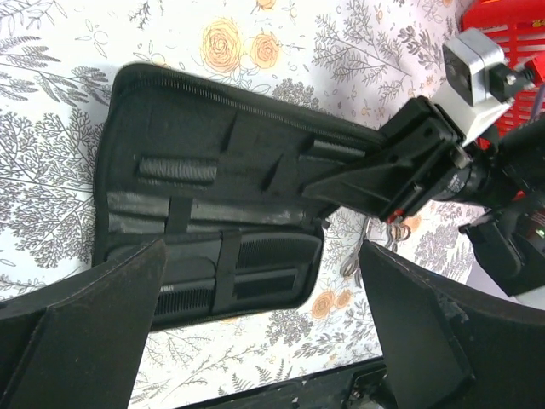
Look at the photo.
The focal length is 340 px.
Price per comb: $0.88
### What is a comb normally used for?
Tidying or styling hair

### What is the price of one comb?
$0.88

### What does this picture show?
A robotic gripper is handling an open black zip case holding combs on a floral-patterned cloth, with part of a red basket in the corner.

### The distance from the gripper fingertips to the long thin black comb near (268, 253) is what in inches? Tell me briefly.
roughly 7 inches

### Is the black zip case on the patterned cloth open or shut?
The black zip case is open.

